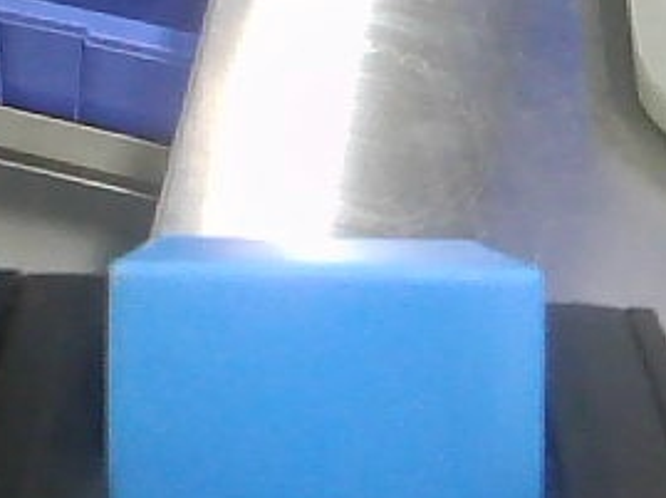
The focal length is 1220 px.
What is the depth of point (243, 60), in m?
0.370
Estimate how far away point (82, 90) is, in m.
0.962
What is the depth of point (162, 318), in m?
0.093
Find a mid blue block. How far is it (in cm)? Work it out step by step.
Position in the image: (328, 412)
Opposite edges: (109, 473), (539, 477)
Span in pixels = sqrt((539 - 109)^2 + (477 - 473)^2) = 430 px
Actual span: about 3.3 cm
Depth = focal length * actual span / span in pixels = 1220 * 3.3 / 430 = 9.4 cm
